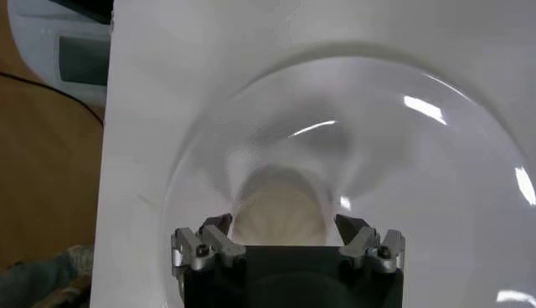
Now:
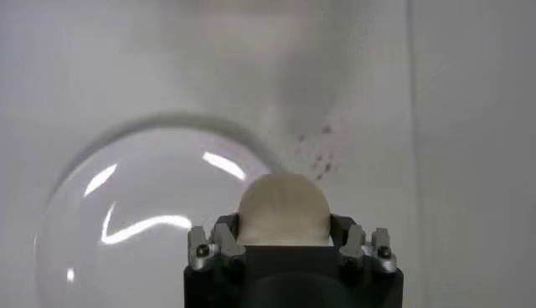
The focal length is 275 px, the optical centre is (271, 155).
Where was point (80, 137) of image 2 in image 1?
[231, 61]
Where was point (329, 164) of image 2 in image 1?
out of view
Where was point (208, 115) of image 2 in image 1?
[416, 49]
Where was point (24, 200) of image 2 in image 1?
[154, 137]
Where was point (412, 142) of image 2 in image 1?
out of view
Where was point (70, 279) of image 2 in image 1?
hidden
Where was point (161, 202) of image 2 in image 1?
[328, 170]
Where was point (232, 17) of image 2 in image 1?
out of view
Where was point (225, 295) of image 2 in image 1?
on the gripper
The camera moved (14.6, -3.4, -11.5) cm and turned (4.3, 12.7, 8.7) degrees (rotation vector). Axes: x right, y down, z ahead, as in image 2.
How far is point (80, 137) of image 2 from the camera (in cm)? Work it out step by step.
In image 1: (231, 61)
Lens distortion: small
Without the rotation = (231, 61) rotated by (-4.3, -12.7, -8.7) degrees = (154, 90)
Parallax in x = 154 - 80 = 74 px
Pixels from centre = 154 - 271 = -117 px
Depth = (focal length * move right - pixels from centre * move ahead) / parallax = (275 * 14.6 - (-117) * (-11.5)) / 74 = (4015 - 1345.5) / 74 = 2669.5 / 74 = 36.1 cm
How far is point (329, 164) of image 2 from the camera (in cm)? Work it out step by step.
In image 1: out of view, so can't triangulate
Depth by eye ~ 41.3 cm
